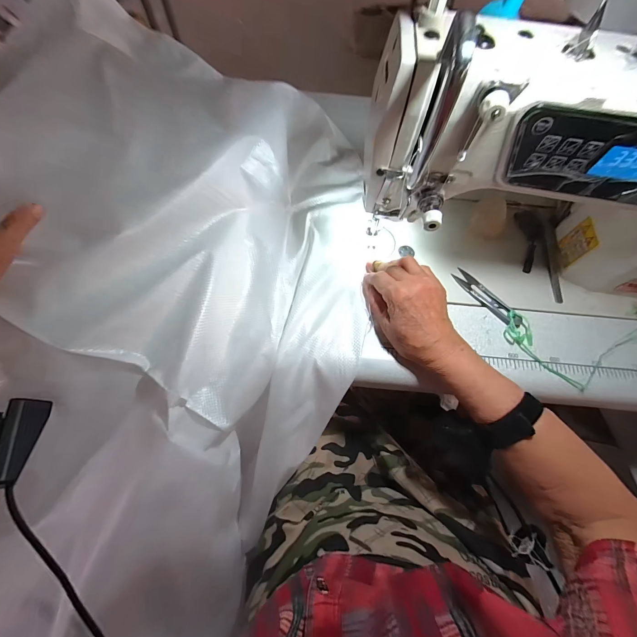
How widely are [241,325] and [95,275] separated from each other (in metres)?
0.15

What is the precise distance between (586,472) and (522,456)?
0.05 metres

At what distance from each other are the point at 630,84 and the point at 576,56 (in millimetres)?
40

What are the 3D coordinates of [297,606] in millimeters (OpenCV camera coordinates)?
(-17, 233, 234)

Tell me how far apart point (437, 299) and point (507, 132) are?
15.5cm

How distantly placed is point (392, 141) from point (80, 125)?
36.0cm

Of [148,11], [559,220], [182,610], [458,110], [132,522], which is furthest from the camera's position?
[148,11]

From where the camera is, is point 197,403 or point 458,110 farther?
point 197,403

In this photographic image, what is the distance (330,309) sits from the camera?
357 mm

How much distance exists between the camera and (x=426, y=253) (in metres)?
0.40

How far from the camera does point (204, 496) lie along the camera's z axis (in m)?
0.34

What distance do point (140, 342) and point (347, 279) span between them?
23.8 cm

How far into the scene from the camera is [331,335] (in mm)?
347

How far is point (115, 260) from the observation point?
30.0 cm

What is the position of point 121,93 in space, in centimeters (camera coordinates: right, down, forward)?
(-24.1, -27.4, 36.9)

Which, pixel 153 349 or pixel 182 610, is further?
pixel 182 610

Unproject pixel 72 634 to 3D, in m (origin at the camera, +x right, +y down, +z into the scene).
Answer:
(-0.221, 0.285, 0.264)

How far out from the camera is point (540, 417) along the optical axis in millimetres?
276

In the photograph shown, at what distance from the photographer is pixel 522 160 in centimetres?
22.9

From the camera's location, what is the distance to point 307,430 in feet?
1.21

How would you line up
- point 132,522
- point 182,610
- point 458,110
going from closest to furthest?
point 458,110, point 132,522, point 182,610

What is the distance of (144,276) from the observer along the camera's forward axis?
30.3cm

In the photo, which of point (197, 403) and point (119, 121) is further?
point (119, 121)
